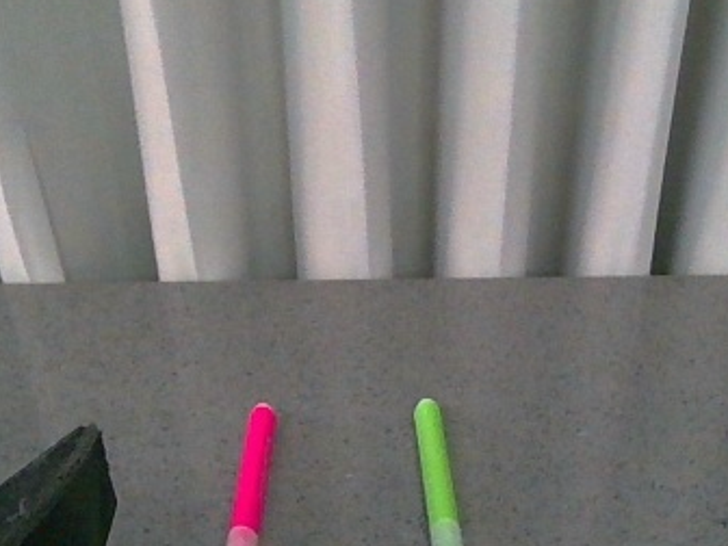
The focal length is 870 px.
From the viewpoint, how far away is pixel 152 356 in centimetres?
59.6

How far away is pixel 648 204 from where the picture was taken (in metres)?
0.647

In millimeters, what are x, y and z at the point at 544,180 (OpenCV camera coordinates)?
(140, -71, 666)

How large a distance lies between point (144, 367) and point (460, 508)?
24.2 centimetres

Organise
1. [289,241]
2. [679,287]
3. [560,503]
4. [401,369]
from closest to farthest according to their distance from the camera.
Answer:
[560,503], [401,369], [679,287], [289,241]

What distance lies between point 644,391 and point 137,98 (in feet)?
1.293

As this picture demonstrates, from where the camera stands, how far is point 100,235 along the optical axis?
0.703 m

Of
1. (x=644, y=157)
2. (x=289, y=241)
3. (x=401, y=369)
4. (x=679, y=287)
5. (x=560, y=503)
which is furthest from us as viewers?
(x=289, y=241)

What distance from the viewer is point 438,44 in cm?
62.7

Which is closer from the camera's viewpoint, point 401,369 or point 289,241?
point 401,369

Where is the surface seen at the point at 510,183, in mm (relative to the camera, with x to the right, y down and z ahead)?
(109, -67, 639)

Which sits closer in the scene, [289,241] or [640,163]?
[640,163]

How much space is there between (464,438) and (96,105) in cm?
36.8

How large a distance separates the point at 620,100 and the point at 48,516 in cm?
57.8

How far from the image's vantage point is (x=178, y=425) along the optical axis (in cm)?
52.9

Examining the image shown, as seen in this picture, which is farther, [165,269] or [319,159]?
[165,269]

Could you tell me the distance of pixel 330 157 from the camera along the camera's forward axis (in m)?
0.636

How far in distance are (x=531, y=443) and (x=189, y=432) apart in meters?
0.204

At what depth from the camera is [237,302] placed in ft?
2.153

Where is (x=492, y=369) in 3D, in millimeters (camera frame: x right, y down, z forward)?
(86, 64, 573)

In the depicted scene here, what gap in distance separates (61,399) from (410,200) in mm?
299

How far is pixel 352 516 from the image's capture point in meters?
0.459

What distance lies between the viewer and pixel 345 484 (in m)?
0.481
